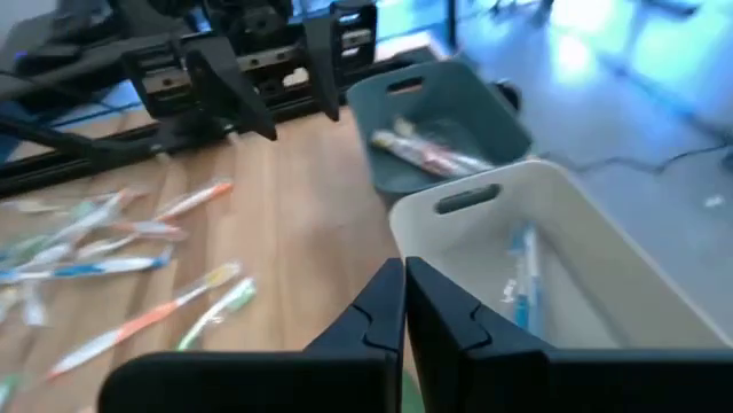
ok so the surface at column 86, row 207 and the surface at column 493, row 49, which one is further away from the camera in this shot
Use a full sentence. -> In terms of distance to the camera, between the surface at column 86, row 207 and the surface at column 493, row 49 the larger belongs to the surface at column 493, row 49.
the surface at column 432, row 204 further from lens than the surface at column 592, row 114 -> Nope
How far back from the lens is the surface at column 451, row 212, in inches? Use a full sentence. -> Seen from the camera, the surface at column 451, row 212 lies at a depth of 12.1 in.
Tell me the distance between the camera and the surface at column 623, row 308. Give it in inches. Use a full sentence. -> The range from the camera to the surface at column 623, row 308 is 9.8 in.
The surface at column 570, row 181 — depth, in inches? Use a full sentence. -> As far as I can tell, the surface at column 570, row 181 is 10.6 in from the camera.
